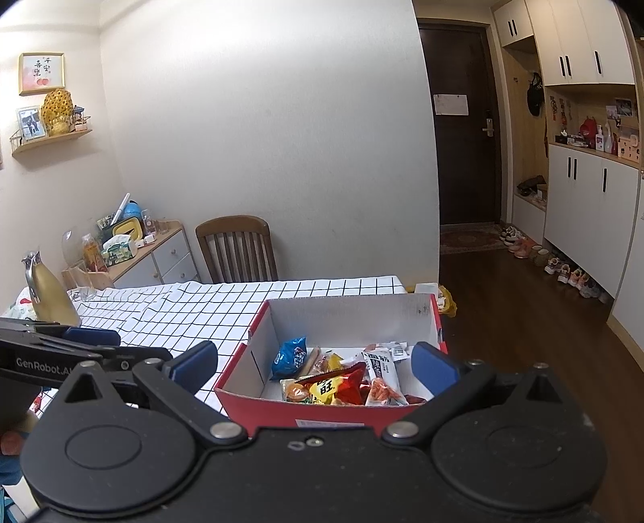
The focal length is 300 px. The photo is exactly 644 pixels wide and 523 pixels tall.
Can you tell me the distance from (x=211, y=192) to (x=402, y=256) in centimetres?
100.5

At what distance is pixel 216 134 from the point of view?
1263 mm

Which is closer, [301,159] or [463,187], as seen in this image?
[301,159]

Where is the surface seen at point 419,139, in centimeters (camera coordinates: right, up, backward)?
(45.4, 59.4, -117.6)

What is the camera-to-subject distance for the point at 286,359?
45.9 centimetres

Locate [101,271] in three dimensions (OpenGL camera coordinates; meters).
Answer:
(-0.896, 0.013, -1.018)

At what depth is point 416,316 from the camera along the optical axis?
18.61 inches

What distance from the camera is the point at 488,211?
2.75 m

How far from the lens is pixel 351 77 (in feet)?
3.56

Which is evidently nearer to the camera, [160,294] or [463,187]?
[160,294]

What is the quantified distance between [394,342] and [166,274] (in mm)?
1219

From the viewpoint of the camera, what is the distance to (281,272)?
5.137ft

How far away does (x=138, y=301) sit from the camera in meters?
0.83

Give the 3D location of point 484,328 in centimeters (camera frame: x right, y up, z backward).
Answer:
(98.2, -31.5, -153.3)

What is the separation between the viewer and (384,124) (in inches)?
45.91

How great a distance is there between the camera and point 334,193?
4.413 ft

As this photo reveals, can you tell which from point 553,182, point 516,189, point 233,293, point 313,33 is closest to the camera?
point 233,293

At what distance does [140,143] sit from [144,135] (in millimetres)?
51

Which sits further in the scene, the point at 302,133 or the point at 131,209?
the point at 131,209

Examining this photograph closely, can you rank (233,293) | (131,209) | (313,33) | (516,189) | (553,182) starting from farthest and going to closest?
(516,189) → (553,182) → (131,209) → (313,33) → (233,293)

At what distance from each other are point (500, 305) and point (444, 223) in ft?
4.53

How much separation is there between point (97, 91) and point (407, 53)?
63.94 inches

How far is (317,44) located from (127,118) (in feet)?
3.49
